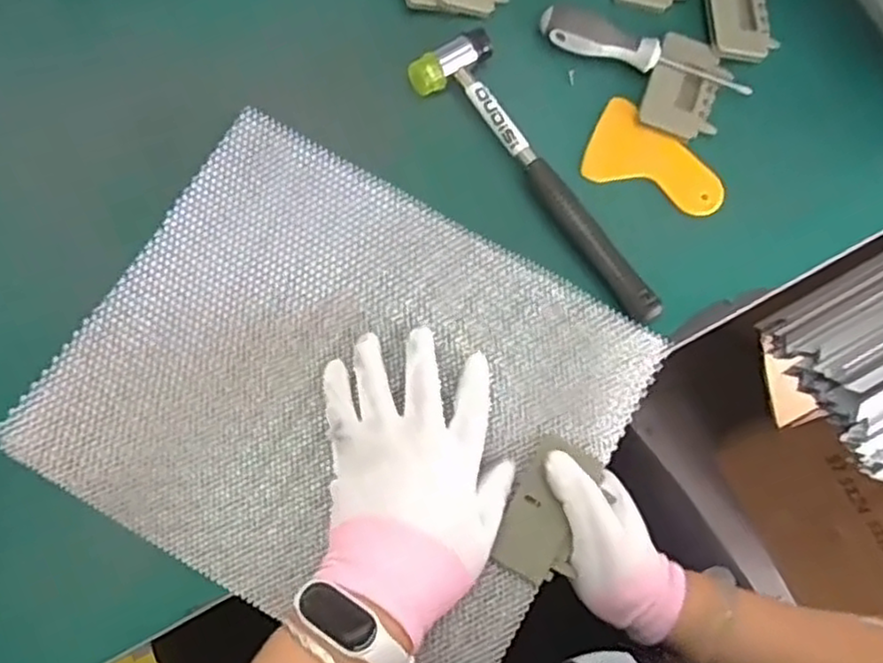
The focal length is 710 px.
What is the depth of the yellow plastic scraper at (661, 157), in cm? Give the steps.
Opposite edges: (586, 145), (725, 194)
True size ≈ 10.7 cm
Apparent size = √((725 - 586)² + (194 - 145)²) = 147 px
Depth = focal length · true size / apparent size = 710 · 10.7 / 147 = 51.7 cm
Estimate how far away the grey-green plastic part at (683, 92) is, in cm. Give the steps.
Opposite edges: (700, 41), (670, 135)
True size ≈ 7.3 cm
Apparent size = √((700 - 670)² + (135 - 41)²) = 99 px
Depth = focal length · true size / apparent size = 710 · 7.3 / 99 = 52.4 cm
